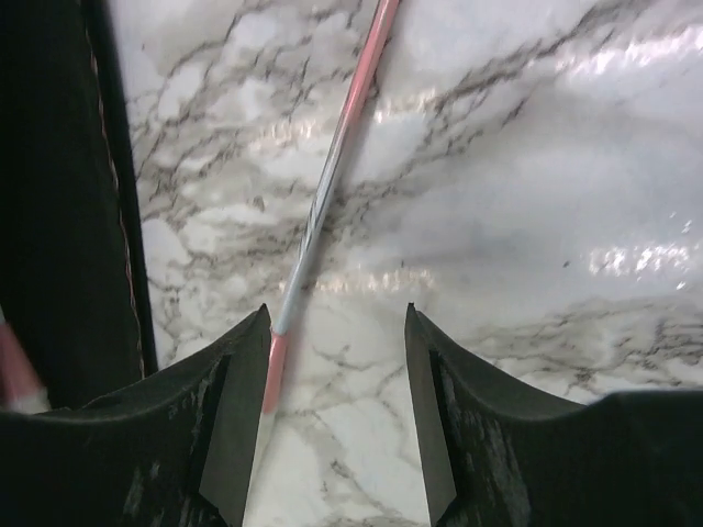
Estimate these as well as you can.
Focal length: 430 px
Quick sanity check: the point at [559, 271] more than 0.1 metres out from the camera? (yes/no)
yes
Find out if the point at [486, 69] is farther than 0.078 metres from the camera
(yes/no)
yes
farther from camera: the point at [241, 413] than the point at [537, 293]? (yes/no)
no
